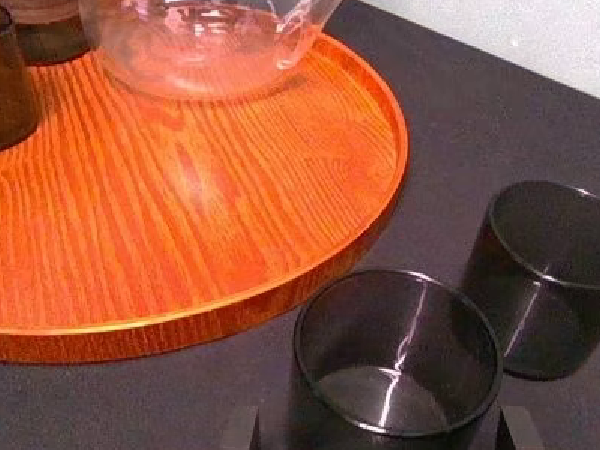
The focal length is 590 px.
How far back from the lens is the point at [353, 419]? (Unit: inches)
I'd estimate 6.3 inches.
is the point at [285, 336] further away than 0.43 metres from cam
no
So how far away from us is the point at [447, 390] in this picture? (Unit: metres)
The point at [447, 390] sits about 0.220 metres away.
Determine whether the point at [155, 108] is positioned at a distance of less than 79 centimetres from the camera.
yes
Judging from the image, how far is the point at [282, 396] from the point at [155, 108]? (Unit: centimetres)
About 21.7 centimetres, straight-line.
